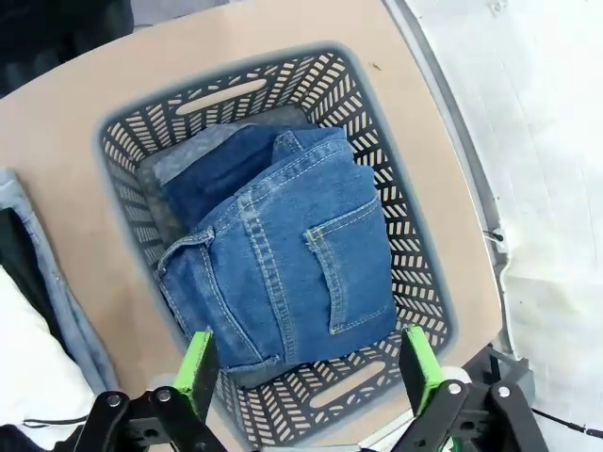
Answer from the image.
Of the table at pixel (57, 141) and pixel (306, 277), nearest the camera position is pixel (306, 277).
The direct distance between the table at pixel (57, 141) and the basket at pixel (400, 236) works out to 37.5cm.
The basket at pixel (400, 236) appears at a camera distance of 31.4cm.
The real-world distance between pixel (263, 49) and pixel (306, 277) is approximately 28.3cm.
How much farther pixel (140, 333) is than pixel (139, 251) from the camera: 10.9cm.
Looking at pixel (521, 267) and pixel (506, 73), the one further back is pixel (521, 267).
